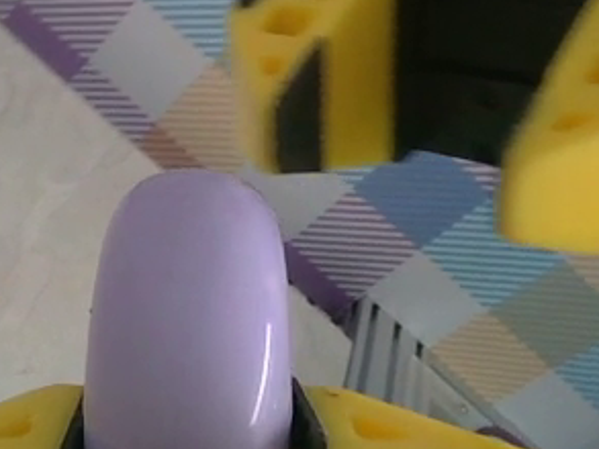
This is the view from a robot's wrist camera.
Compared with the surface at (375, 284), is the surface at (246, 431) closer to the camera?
Yes

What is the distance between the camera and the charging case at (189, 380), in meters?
0.072 meters

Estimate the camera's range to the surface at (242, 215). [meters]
0.083 meters

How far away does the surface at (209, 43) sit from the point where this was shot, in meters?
0.715 meters

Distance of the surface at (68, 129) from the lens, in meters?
0.641 meters

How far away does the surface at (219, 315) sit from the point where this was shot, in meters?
0.074 meters

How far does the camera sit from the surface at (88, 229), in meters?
0.592 meters

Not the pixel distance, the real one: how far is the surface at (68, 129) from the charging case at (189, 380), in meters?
0.604 meters

